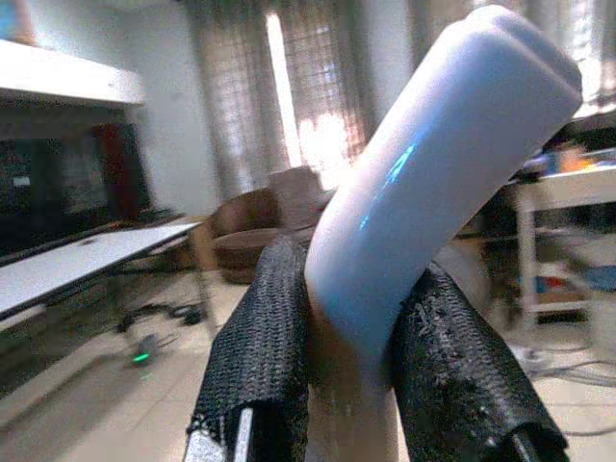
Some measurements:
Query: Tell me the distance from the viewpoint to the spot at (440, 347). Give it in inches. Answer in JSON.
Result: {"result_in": 2.4}
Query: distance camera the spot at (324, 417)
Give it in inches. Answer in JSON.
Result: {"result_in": 3.3}
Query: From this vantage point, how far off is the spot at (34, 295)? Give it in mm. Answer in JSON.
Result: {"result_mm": 953}
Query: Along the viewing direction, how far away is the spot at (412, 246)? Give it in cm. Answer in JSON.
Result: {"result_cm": 7.0}
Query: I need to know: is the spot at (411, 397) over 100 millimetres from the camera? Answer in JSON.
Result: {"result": false}
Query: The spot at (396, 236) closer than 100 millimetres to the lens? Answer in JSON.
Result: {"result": true}
